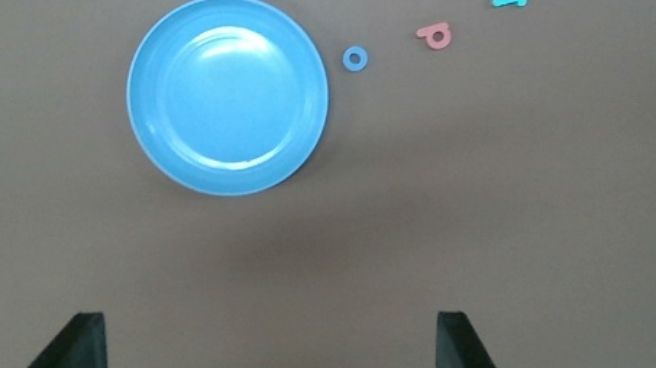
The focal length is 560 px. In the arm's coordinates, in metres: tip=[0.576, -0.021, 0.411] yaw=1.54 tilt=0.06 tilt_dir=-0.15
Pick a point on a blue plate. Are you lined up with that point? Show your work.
Blue plate: pixel (228, 94)
Going straight down, the gripper lands at: (301, 112)
Offset right in the image ~ -0.075 m
Offset up in the image ~ 0.019 m
Image right, in the arm's axes = (cos(yaw), sin(yaw)) = (cos(1.54), sin(1.54)) = (0.031, 1.000)
Image up, in the arm's axes = (-sin(yaw), cos(yaw)) = (-1.000, 0.031)
Move = offset right * image right + offset up * image up = -0.075 * (0.031, 1.000) + 0.019 * (-1.000, 0.031) = (-0.021, -0.074) m
Target = tip + move = (0.576, -0.021) + (-0.021, -0.074) = (0.555, -0.095) m
Distance to move = sqrt((-0.021)**2 + (-0.074)**2) = 0.077 m
Lined up (within 0.02 m)? 0.077 >= 0.02, so no
